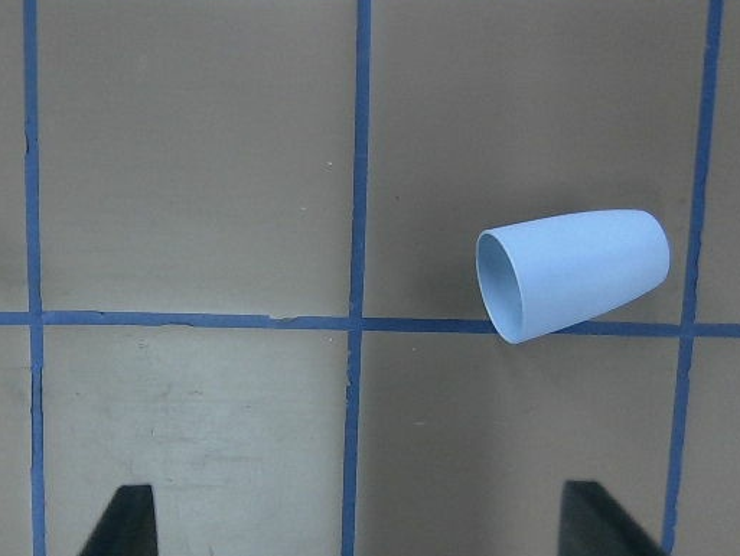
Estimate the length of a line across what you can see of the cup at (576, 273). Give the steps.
Physical size ≈ 6.9 cm
Opposite edges: (557, 215), (591, 317)
Size in pixels = √((591 − 557)² + (317 − 215)²) = 108 px
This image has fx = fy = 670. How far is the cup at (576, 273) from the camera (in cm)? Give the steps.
Depth = focal length × physical size ÷ size in pixels = 670 × 6.9 ÷ 108 = 42.8 cm
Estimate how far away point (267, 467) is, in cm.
51.2
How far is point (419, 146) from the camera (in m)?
0.48
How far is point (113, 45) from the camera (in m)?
0.48
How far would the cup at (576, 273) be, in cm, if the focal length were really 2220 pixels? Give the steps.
Depth = focal length × physical size ÷ size in pixels = 2220 × 6.9 ÷ 108 = 141.8 cm
